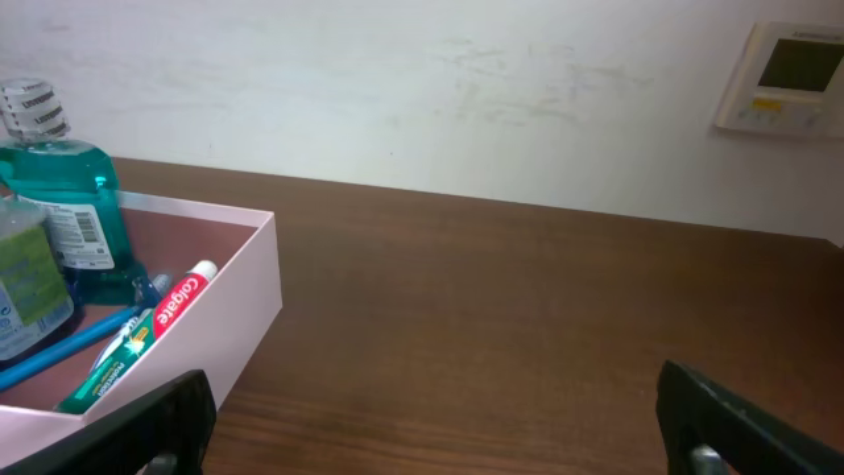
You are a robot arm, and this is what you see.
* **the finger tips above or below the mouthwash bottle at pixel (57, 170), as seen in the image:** Below
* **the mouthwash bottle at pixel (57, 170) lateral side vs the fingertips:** Left
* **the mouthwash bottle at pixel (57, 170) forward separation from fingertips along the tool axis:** 20.9 cm
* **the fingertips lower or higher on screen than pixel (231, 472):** Higher
